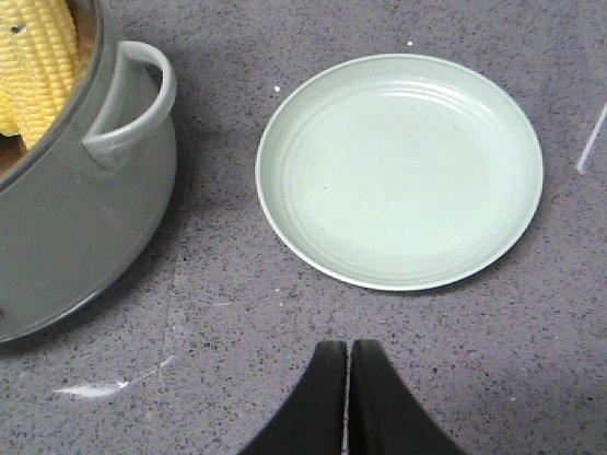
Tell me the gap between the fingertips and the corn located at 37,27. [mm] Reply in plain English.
Measured at the fingertips, my distance to the corn located at 37,27 is 281 mm.
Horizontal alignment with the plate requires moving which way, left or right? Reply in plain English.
To reach the plate, the hand has to go right.
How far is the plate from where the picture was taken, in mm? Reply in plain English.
The distance from the camera to the plate is 397 mm.
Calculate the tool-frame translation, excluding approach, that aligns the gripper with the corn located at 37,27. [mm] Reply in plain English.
Aligning the claw with the corn located at 37,27 in the gripper's own frame takes 164 mm to the left and 74 mm up.
